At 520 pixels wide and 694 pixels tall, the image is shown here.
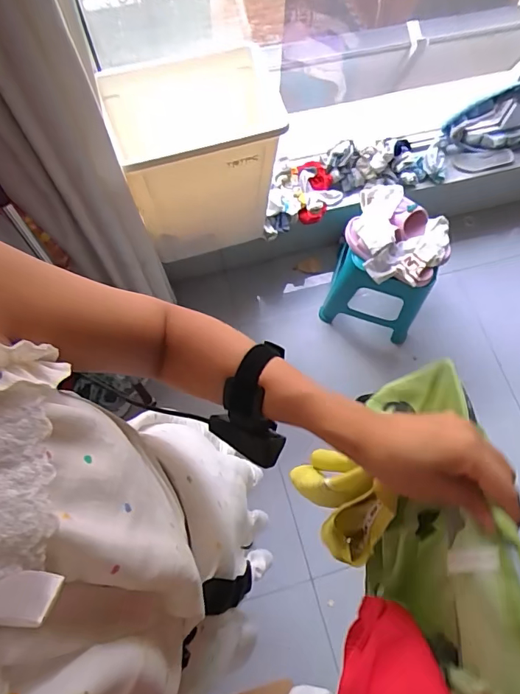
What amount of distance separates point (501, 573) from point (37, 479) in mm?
296

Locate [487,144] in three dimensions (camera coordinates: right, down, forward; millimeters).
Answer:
(737, -658, 1481)

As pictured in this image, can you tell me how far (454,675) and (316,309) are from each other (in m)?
1.23

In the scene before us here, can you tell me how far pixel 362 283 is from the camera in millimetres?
1307

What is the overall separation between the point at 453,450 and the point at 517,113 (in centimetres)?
155.6

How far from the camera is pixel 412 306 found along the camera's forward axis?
1.30m

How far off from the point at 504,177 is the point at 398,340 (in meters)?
0.64

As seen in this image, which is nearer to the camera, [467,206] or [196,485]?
[196,485]

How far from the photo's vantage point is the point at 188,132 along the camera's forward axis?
111.8 cm

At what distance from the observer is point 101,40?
3.421 ft

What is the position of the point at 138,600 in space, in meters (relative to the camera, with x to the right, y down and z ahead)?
(-0.079, 0.166, 0.299)

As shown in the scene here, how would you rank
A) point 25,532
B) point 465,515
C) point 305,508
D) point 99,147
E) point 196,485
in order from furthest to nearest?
1. point 305,508
2. point 99,147
3. point 196,485
4. point 465,515
5. point 25,532

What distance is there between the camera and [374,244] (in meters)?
1.21

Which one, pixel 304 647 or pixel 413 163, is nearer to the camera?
pixel 304 647

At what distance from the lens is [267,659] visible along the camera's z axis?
1184mm

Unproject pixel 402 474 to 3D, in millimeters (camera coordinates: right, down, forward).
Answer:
(103, 92, 331)

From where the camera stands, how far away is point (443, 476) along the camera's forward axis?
0.32 meters

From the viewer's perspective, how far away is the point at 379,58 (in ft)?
5.32

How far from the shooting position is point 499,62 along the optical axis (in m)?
1.65

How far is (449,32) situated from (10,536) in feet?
6.72

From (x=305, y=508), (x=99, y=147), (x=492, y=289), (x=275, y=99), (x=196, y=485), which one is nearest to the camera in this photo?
(x=196, y=485)

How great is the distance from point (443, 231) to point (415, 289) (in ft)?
0.59

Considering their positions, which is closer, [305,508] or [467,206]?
[305,508]
